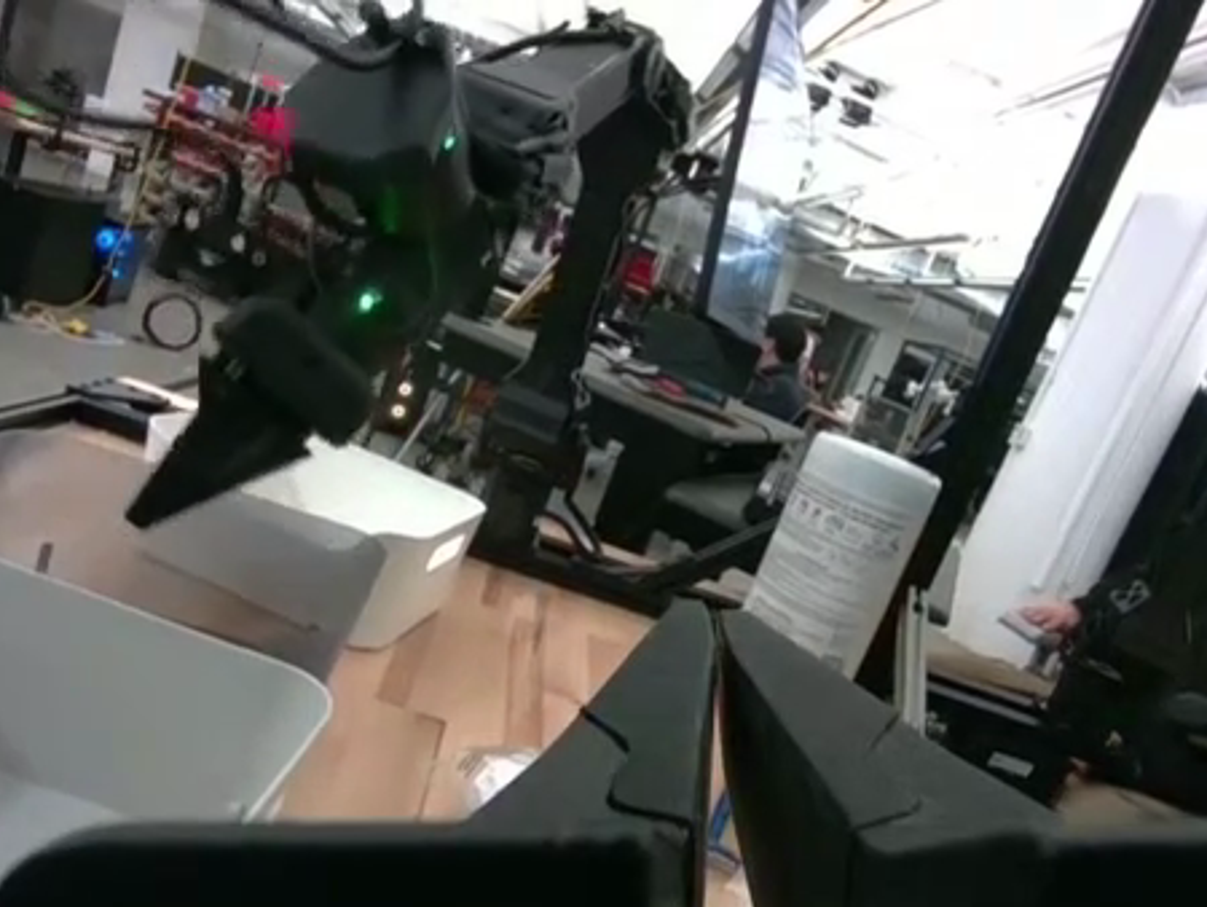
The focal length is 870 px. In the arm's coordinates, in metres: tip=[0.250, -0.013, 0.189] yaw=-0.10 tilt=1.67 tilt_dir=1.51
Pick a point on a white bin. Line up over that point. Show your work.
White bin: at (4, 712)
Going straight down, the gripper lands: below the picture
Offset right in the picture ≈ -0.216 m
Offset up in the picture ≈ 0.238 m
Picture right, in the arm's axes = (cos(yaw), sin(yaw)) = (cos(-0.10), sin(-0.10)) = (0.995, -0.100)
Picture up, in the arm's axes = (-sin(yaw), cos(yaw)) = (0.100, 0.995)
Move = offset right · picture right + offset up · picture up = -0.216 · (0.995, -0.100) + 0.238 · (0.100, 0.995) = (-0.191, 0.258) m
Target = tip + move = (0.250, -0.013) + (-0.191, 0.258) = (0.059, 0.245) m
Distance to move = √((-0.191)² + 0.258²) = 0.321 m
Already lined up (within 0.02 m)? 0.321 ≥ 0.02, so no
